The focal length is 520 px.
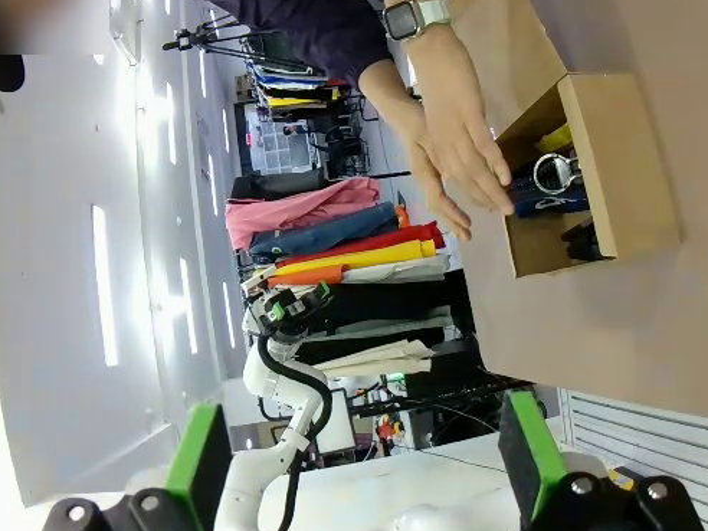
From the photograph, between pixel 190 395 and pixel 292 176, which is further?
pixel 190 395

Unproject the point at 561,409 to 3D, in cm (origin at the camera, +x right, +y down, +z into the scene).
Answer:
(45.3, 31.5, 104.6)

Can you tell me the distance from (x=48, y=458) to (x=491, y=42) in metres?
2.545

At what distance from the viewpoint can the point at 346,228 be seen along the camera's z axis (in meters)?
2.139

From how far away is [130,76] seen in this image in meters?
4.420

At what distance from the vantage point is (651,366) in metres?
0.512

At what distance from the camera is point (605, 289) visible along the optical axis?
592mm

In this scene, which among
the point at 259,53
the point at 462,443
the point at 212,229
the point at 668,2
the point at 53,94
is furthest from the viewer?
the point at 212,229

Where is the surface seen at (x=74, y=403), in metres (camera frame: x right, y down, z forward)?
(-1.547, 0.765, 2.525)

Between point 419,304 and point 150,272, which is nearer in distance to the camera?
point 419,304

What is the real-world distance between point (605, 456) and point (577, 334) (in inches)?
14.28

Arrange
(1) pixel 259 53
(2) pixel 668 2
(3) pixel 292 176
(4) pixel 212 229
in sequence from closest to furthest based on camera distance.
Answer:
(2) pixel 668 2 < (3) pixel 292 176 < (1) pixel 259 53 < (4) pixel 212 229

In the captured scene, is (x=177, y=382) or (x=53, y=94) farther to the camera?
(x=177, y=382)

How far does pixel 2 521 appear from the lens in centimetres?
170.8

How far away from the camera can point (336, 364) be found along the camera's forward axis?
2189 millimetres

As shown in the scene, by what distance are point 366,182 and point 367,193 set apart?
54 mm

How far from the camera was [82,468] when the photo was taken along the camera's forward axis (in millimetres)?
2429

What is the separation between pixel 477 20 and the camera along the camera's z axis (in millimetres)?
590

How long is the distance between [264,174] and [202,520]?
2296 millimetres

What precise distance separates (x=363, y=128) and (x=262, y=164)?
1.436 metres

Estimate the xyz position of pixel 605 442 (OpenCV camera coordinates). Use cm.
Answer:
(47.1, 33.3, 86.1)

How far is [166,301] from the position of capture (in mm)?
4752

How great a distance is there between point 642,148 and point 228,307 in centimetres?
689.0
